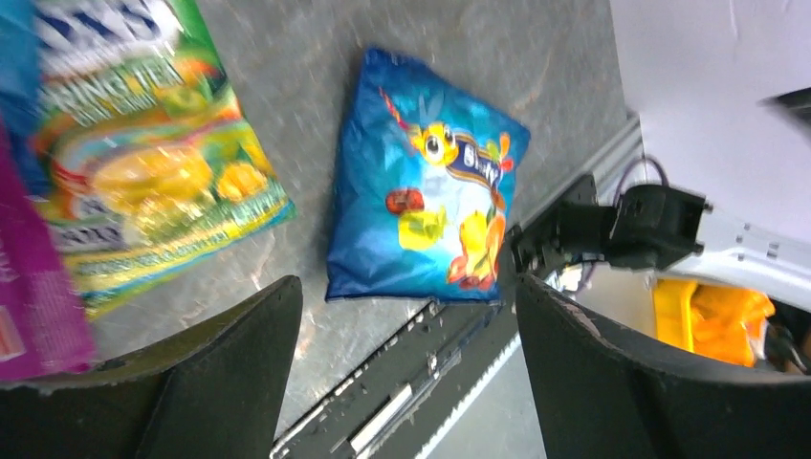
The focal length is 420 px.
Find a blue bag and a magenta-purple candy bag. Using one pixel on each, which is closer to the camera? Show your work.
Blue bag: at (431, 147), depth ≈ 31.8 cm
Magenta-purple candy bag: at (46, 339), depth ≈ 13.8 cm
Comparison: 13.8 < 31.8
Answer: magenta-purple candy bag
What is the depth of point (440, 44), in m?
0.368
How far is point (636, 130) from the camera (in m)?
0.684
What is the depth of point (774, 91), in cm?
54.8
